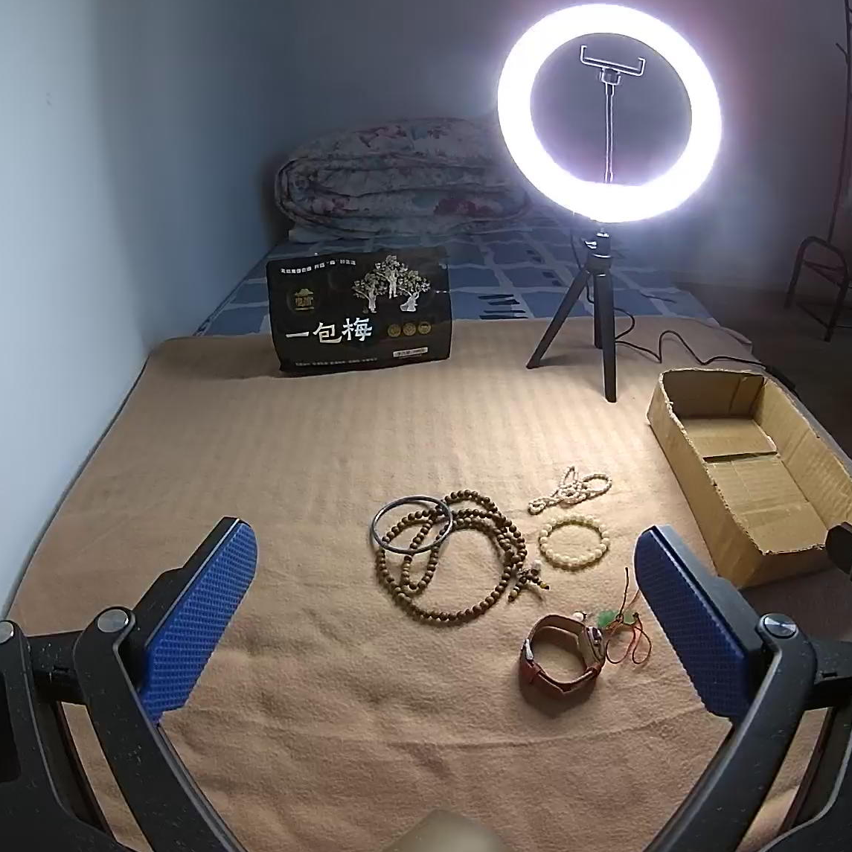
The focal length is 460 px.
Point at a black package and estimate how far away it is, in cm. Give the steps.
Location: (354, 309)
Edge pixels: (270, 316), (450, 303)
Size in the image = √((450 − 270)² + (316 − 303)²) = 180 px
Physical size ≈ 23.7 cm
Distance from the camera = focal length × physical size ÷ size in the image = 460 × 23.7 ÷ 180 = 60.6 cm
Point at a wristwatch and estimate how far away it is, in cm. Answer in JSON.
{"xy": [589, 645], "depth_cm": 27.9}
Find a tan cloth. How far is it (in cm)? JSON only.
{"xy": [333, 719], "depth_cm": 24.6}
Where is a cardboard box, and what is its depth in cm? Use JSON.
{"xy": [767, 490], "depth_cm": 39.2}
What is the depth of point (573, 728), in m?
0.235
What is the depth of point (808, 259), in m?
1.561
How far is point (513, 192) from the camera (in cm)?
119.6
